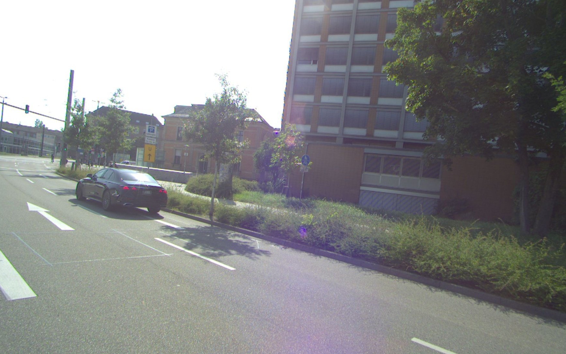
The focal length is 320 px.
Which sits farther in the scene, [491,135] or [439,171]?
[439,171]

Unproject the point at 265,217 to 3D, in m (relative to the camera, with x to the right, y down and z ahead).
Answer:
(-0.54, 1.20, 9.74)

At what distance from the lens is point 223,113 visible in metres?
11.1

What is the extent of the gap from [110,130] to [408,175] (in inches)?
831

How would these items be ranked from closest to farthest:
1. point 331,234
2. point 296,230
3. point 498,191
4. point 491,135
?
point 331,234, point 296,230, point 491,135, point 498,191

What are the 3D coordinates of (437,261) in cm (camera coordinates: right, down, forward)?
(320, 170, 653)

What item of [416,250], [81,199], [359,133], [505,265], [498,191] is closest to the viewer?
[505,265]

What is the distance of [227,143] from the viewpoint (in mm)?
12990

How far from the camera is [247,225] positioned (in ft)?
35.5

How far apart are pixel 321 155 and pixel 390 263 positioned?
2003 cm

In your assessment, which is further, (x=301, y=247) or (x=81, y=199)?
(x=81, y=199)

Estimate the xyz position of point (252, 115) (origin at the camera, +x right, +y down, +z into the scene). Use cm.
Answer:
(-113, -217, 1175)

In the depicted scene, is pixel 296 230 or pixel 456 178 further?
pixel 456 178

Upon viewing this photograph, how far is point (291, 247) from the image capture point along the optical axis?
858 cm

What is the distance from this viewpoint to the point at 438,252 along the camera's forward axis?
6809 millimetres

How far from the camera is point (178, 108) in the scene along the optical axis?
206 ft

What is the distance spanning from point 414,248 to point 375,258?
2.96 ft

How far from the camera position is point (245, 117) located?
1167cm

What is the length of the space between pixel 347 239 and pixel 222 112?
7.06 metres

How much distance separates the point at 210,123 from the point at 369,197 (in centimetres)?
1693

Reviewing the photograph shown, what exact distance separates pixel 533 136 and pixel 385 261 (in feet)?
27.5

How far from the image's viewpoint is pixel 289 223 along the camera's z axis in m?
9.22

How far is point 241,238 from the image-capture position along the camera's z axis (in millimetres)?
9027
